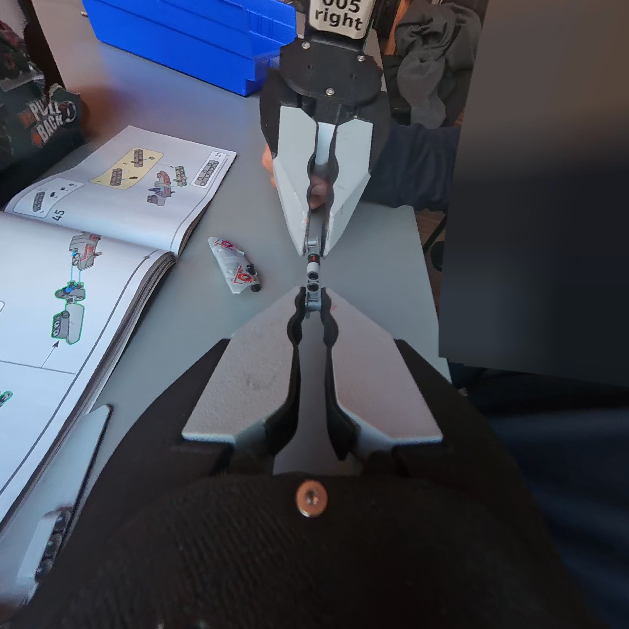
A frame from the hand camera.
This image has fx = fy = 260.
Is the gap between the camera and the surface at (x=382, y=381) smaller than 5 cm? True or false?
False
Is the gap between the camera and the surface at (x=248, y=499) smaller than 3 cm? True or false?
False
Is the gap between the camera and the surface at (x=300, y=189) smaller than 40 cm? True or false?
True
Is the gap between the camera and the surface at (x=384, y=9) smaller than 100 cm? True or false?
False
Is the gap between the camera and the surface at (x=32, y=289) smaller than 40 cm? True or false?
True
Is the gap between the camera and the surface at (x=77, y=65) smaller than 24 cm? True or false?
False
